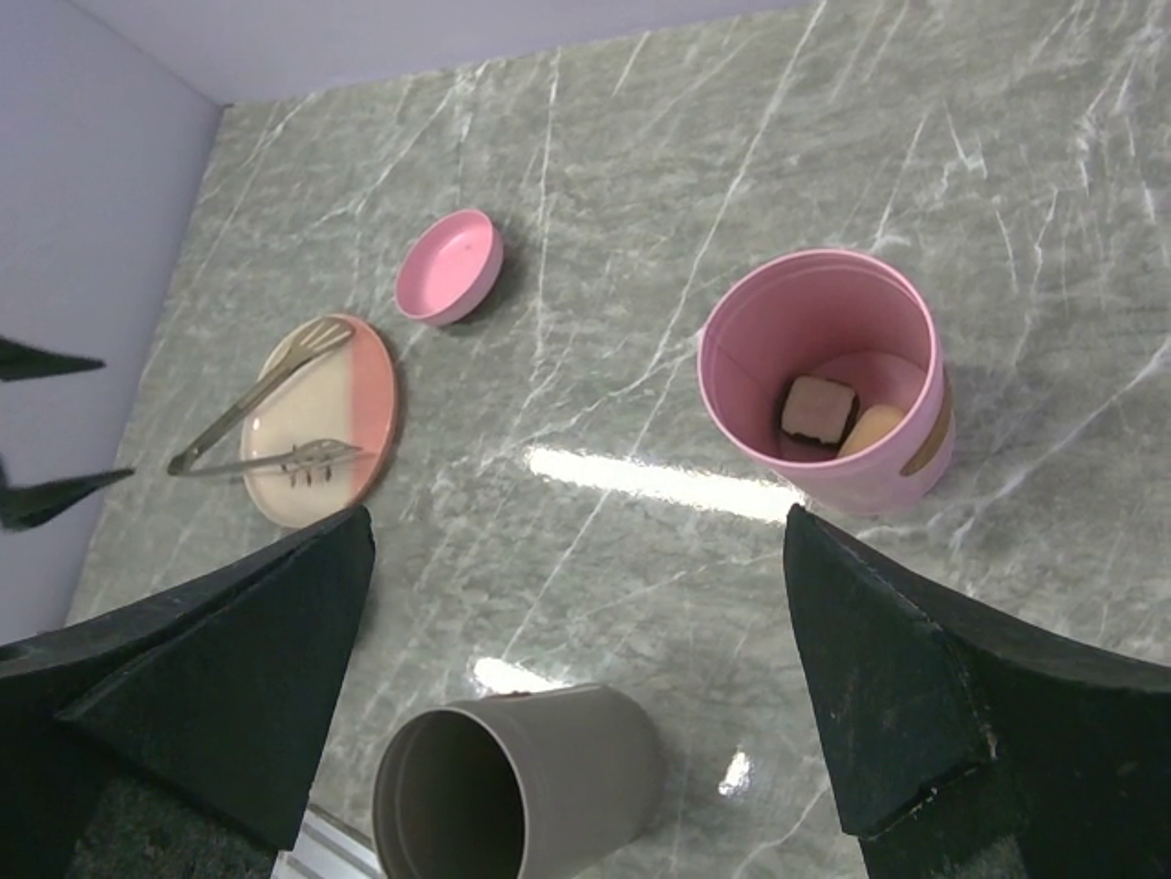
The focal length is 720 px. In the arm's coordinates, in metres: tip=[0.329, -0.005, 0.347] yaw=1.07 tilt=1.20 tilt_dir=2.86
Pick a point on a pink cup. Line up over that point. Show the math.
Pink cup: pixel (723, 367)
Going straight down, the gripper lands at: (863, 598)
Error right in the picture ≈ -0.039 m
Error up in the picture ≈ 0.113 m
Picture right, in the arm's axes = (cos(yaw), sin(yaw)) = (cos(1.07), sin(1.07)) = (0.480, 0.877)
Picture up, in the arm's axes = (-sin(yaw), cos(yaw)) = (-0.877, 0.480)
Move = error right * picture right + error up * picture up = -0.039 * (0.480, 0.877) + 0.113 * (-0.877, 0.480) = (-0.118, 0.020) m
New position = tip + move = (0.329, -0.005) + (-0.118, 0.020) = (0.211, 0.015) m
Length of the move = sqrt((-0.118)^2 + 0.020^2) = 0.120 m
Lined up to begin with (within 0.02 m)? 0.120 >= 0.02, so no
